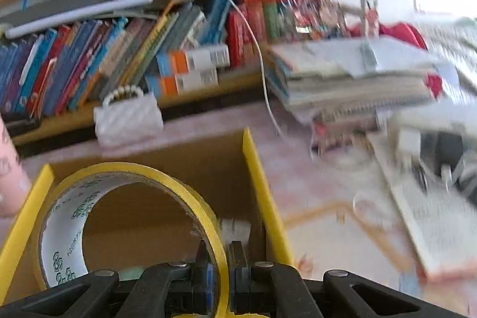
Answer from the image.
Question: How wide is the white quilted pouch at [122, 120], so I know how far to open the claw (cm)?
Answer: Approximately 12 cm.

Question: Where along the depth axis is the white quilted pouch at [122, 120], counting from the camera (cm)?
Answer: I'd say 60 cm.

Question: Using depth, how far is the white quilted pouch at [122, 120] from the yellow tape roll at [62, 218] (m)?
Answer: I'd say 0.50 m.

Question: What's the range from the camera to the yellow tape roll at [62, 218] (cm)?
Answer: I'd say 12 cm.

